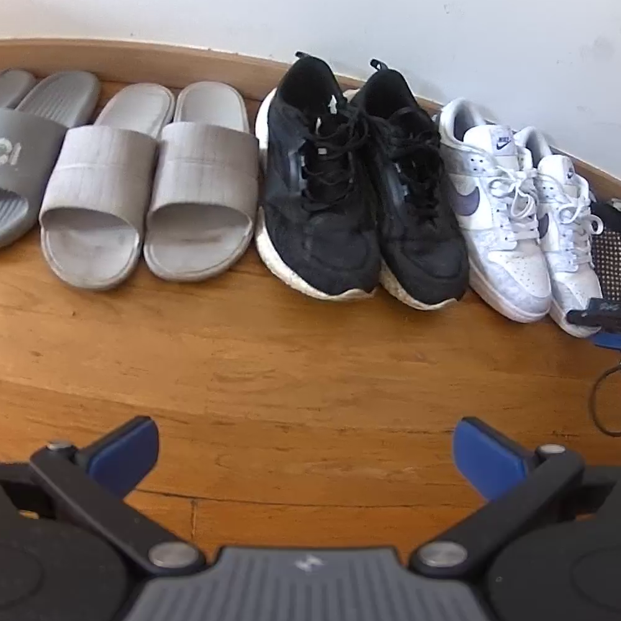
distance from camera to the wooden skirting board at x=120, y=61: 453 mm.
